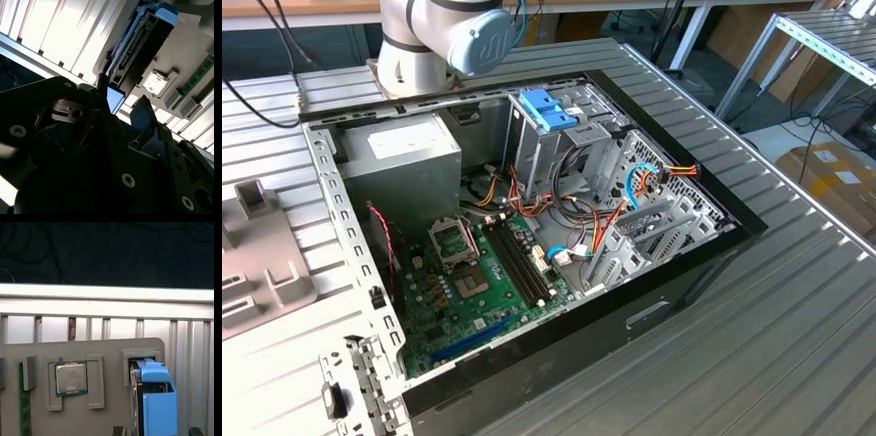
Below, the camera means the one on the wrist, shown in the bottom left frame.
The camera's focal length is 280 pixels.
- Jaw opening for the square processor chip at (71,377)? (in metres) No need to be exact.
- 0.03m.
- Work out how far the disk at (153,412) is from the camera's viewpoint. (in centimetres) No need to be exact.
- 16cm.
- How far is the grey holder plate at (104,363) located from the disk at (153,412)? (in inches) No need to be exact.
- 6in.
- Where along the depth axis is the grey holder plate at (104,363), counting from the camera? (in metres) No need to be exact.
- 0.31m.
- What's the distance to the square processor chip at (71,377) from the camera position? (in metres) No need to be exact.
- 0.30m.
